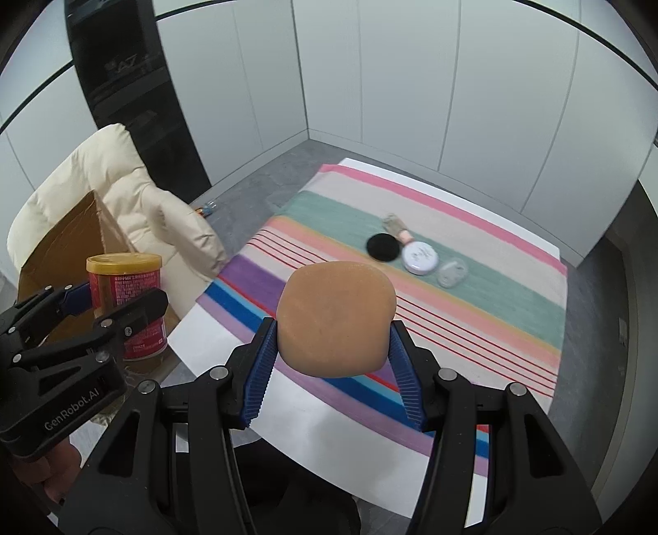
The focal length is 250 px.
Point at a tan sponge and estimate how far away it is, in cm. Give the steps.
Position in the image: (337, 309)
Edge pixels: (276, 319), (392, 319)
Apparent size = 392 − 276 = 116 px
Actual size ≈ 5.3 cm
Depth = focal length × actual size / apparent size = 250 × 5.3 / 116 = 11.4 cm
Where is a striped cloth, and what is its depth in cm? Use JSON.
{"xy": [496, 327], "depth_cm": 30.6}
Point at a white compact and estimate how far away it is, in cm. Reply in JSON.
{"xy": [419, 255], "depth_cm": 37.4}
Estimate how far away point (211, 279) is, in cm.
44.2
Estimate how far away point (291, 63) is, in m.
1.120
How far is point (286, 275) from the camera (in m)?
0.387
